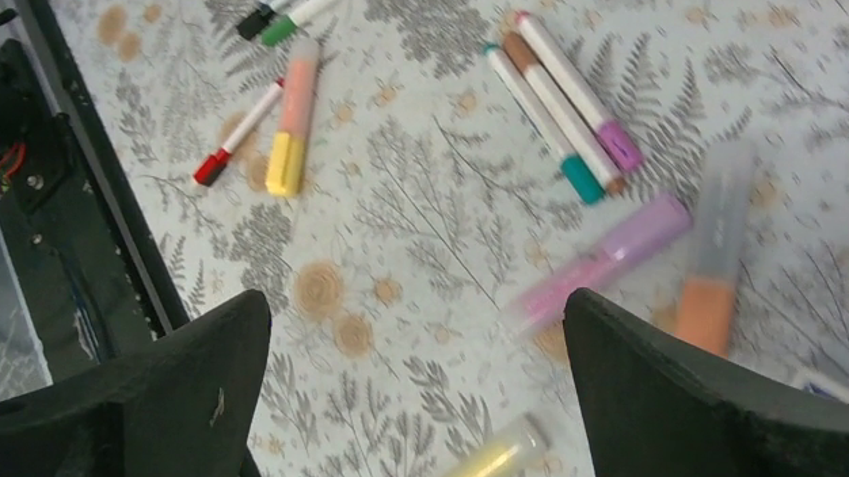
In the left-right direction, the purple highlighter at pixel (639, 237) is displaced from the claw by 117 mm right.
Projected onto the approach axis, the distance from the fingertips to the purple highlighter at pixel (639, 237) comes to 113 mm.
To line the gripper up with the orange-and-yellow highlighter at pixel (288, 156), it needs to move 93 mm left.
